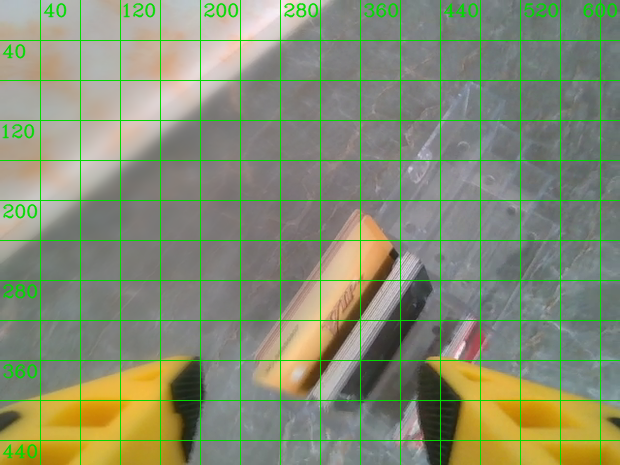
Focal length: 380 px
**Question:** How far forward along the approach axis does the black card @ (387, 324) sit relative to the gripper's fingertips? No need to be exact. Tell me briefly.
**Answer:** That'd be 83 millimetres.

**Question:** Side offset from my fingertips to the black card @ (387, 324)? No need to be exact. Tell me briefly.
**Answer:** Around 39 millimetres to the right.

